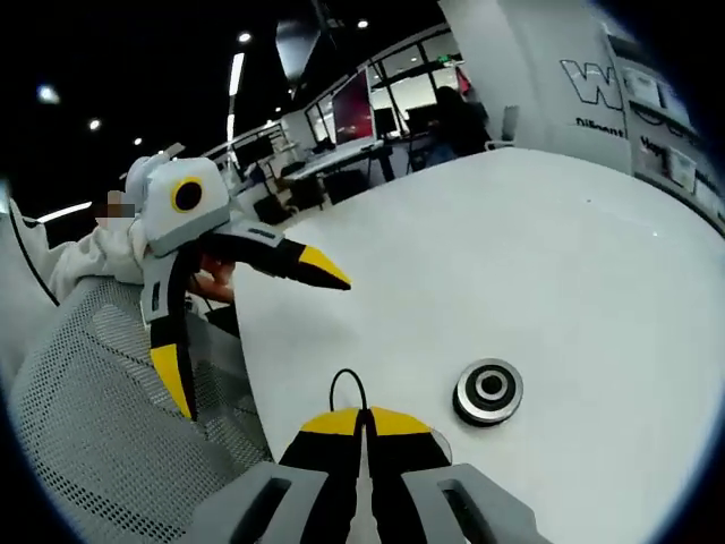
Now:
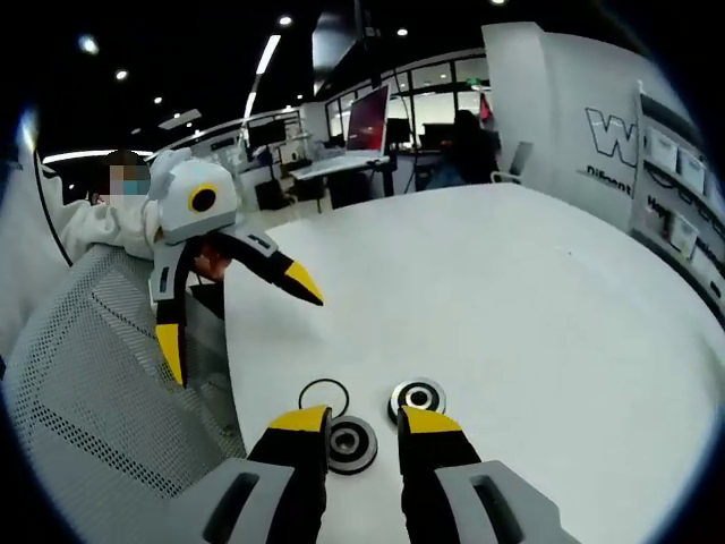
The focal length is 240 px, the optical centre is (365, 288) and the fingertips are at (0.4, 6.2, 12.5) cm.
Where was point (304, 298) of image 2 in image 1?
[326, 286]
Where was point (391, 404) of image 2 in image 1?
[459, 396]
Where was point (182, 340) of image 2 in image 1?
[186, 362]
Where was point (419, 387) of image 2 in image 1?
[491, 370]
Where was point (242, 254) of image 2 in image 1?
[245, 252]
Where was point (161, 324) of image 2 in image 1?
[156, 347]
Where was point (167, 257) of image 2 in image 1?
[157, 272]
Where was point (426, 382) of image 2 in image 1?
[495, 362]
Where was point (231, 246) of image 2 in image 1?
[231, 247]
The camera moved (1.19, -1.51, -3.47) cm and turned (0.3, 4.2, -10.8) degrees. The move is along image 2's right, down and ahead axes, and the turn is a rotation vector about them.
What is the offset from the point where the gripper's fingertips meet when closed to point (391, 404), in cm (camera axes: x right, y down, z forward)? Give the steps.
Same point in image 1: (459, 396)
Lens distortion: too large to triangulate
Depth ≈ 16.4 cm
Right of the camera ≈ 2.0 cm
Down from the camera ≈ 8.6 cm
From the fingertips = (right, down, depth) - fingertips = (2.0, 8.6, 16.4) - (0.4, 6.2, 12.5) = (1.6, 2.4, 3.9) cm
Would closing now pinch that exact spot? no
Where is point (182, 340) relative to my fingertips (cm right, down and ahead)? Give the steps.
Same point in image 1: (186, 362)
Lens distortion: too large to triangulate
Depth ≈ 14.5 cm
Right of the camera ≈ -14.3 cm
Down from the camera ≈ 4.0 cm
From the fingertips = (right, down, depth) - fingertips = (-14.3, 4.0, 14.5) - (0.4, 6.2, 12.5) = (-14.7, -2.2, 2.0) cm
Would closing now pinch that exact spot? no
